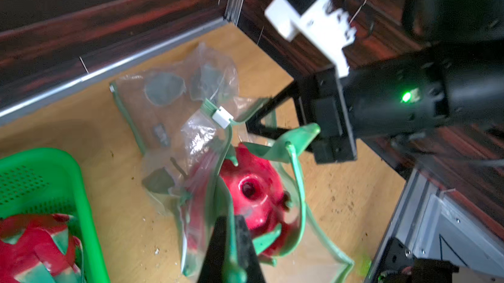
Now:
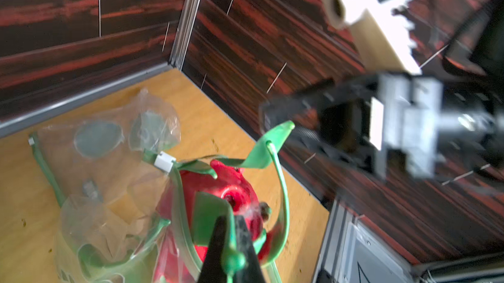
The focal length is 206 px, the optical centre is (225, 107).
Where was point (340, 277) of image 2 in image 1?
[416, 248]
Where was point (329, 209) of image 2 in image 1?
[406, 177]
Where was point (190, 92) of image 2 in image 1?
[246, 46]
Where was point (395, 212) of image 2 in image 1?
out of view
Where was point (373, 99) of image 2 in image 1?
moved
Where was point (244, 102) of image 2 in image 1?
[307, 56]
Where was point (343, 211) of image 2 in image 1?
[425, 182]
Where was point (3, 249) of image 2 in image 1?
[100, 171]
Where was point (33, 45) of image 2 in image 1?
out of view
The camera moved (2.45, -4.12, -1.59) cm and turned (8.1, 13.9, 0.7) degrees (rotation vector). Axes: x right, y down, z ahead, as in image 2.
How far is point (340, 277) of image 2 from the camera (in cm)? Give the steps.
Match in image 1: (416, 248)
Lens distortion: small, but non-square pixels can throw off triangulation
Estimated depth ≈ 52.1 cm
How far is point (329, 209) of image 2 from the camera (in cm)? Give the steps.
Match in image 1: (406, 177)
Lens distortion: small, but non-square pixels can throw off triangulation
Estimated depth ≈ 65.2 cm
